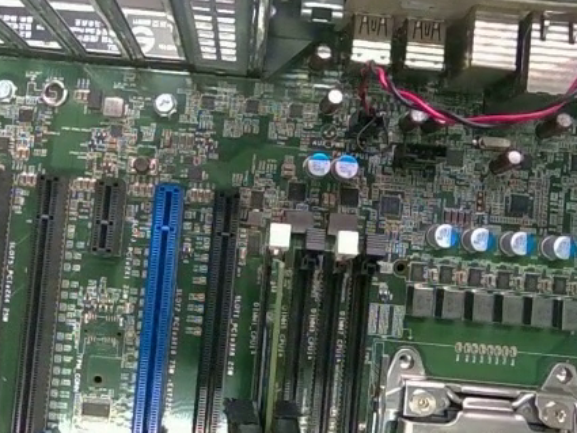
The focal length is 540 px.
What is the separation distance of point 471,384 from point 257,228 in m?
0.093

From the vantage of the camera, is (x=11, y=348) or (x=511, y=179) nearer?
(x=11, y=348)

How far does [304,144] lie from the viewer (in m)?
0.193

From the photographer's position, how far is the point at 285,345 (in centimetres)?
18.7

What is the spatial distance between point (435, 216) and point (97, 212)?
0.120m

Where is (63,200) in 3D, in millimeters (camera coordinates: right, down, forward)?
(-80, -6, 182)

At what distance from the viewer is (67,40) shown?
170 mm

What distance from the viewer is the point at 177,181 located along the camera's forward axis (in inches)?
7.40

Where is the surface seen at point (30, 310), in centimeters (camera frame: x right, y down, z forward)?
(-9.0, 3.3, 17.8)

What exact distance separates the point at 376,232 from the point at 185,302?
72 millimetres

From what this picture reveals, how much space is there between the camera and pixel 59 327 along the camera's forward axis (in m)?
0.181

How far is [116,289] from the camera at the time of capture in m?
0.184

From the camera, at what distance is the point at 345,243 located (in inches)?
6.82

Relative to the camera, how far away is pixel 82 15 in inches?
5.89

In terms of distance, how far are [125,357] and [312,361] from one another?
6.6 cm

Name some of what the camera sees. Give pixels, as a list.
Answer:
- edge-on ram (269, 322)
